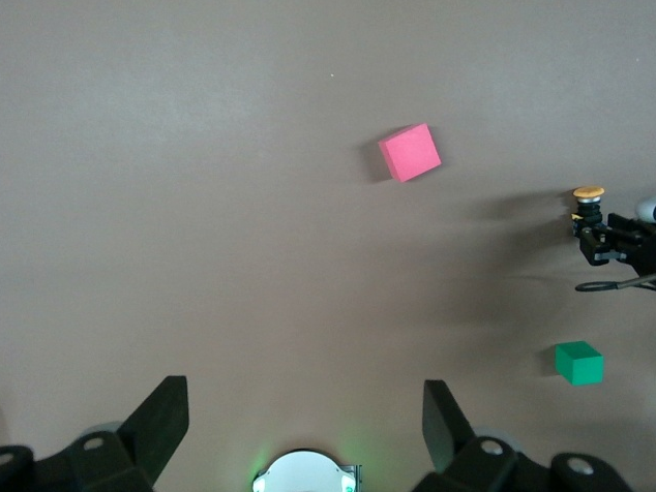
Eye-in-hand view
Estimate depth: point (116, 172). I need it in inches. about 23.3 in
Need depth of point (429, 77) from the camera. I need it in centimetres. about 56.6 cm
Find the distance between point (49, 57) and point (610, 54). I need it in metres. about 0.781 m
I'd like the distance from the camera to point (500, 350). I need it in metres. about 0.682 m
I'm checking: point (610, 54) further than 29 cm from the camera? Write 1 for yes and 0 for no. 1
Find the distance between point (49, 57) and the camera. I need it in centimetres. about 55.0 cm
